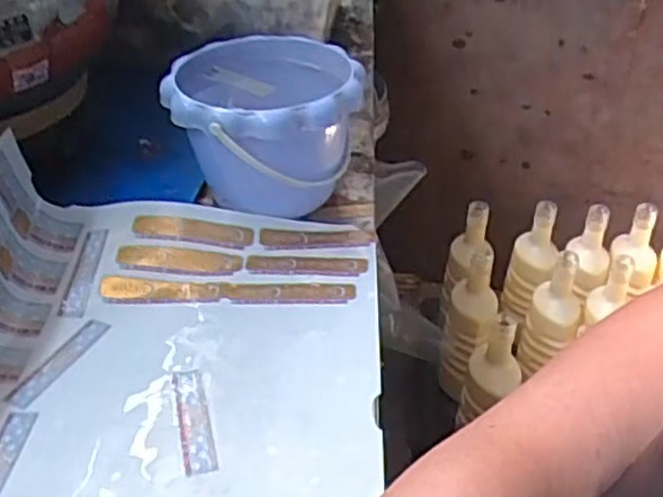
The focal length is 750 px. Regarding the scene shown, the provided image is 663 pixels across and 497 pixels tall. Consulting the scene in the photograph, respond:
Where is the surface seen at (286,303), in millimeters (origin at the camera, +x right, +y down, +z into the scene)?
(-32, 39, 535)

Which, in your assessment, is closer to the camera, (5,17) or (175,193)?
(5,17)

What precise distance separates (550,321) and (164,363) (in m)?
0.71

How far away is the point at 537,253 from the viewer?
1151 millimetres

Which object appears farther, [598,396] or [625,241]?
[625,241]

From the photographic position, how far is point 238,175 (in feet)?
1.86

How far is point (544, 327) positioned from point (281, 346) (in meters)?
0.67

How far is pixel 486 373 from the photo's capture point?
96.8 centimetres

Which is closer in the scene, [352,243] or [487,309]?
[352,243]

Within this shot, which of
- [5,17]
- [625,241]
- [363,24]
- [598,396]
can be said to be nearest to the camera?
[598,396]

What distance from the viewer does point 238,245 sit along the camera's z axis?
58.5 centimetres

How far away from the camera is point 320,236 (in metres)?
0.60

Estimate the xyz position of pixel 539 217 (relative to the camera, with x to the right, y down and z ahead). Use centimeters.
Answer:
(31.8, -4.7, 113.0)

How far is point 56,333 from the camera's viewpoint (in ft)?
1.70

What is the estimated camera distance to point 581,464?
285mm

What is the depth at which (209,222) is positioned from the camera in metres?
0.59

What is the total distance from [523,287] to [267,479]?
86.4cm

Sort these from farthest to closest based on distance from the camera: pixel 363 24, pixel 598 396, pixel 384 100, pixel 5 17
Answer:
pixel 384 100, pixel 363 24, pixel 5 17, pixel 598 396

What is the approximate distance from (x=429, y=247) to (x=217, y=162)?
114.9 cm

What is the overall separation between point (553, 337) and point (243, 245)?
62.6 centimetres

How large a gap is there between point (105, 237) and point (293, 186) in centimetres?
14.8

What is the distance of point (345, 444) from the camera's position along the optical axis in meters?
0.43

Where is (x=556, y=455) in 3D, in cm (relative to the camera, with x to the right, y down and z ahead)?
(8.5, 7.9, 28.0)
